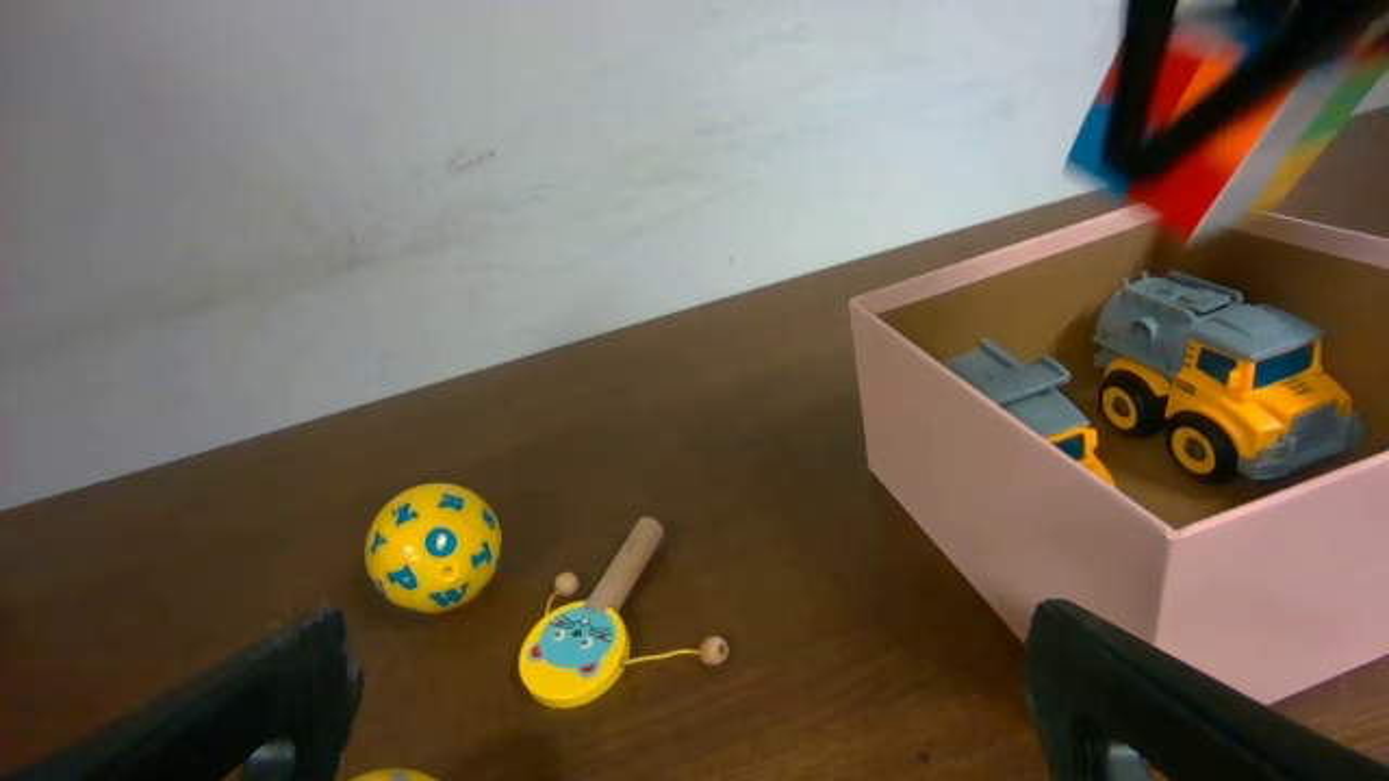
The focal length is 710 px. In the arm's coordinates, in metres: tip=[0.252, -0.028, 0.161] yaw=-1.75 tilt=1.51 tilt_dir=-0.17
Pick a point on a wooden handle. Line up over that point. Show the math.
Wooden handle: at (630, 562)
Where the gripper would land: below the image
Error right in the image ≈ -0.067 m
Error up in the image ≈ 0.194 m
Image right, in the arm's axes = (cos(yaw), sin(yaw)) = (cos(-1.75), sin(-1.75)) = (-0.178, -0.984)
Image up, in the arm's axes = (-sin(yaw), cos(yaw)) = (0.984, -0.178)
Move = error right * image right + error up * image up = -0.067 * (-0.178, -0.984) + 0.194 * (0.984, -0.178) = (0.203, 0.031) m
Goal = tip + move = (0.252, -0.028) + (0.203, 0.031) = (0.455, 0.003) m
Length of the move = sqrt(0.203^2 + 0.031^2) = 0.205 m
Lined up already (within 0.02 m)? 0.205 >= 0.02, so no
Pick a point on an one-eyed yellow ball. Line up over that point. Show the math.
One-eyed yellow ball: at (437, 530)
Where the gripper would land: below the image
Error right in the image ≈ -0.149 m
Error up in the image ≈ 0.190 m
Image right, in the arm's axes = (cos(yaw), sin(yaw)) = (cos(-1.75), sin(-1.75)) = (-0.178, -0.984)
Image up, in the arm's axes = (-sin(yaw), cos(yaw)) = (0.984, -0.178)
Move = error right * image right + error up * image up = -0.149 * (-0.178, -0.984) + 0.190 * (0.984, -0.178) = (0.213, 0.113) m
Goal = tip + move = (0.252, -0.028) + (0.213, 0.113) = (0.465, 0.085) m
Length of the move = sqrt(0.213^2 + 0.113^2) = 0.241 m
Lined up already (within 0.02 m)? 0.241 >= 0.02, so no
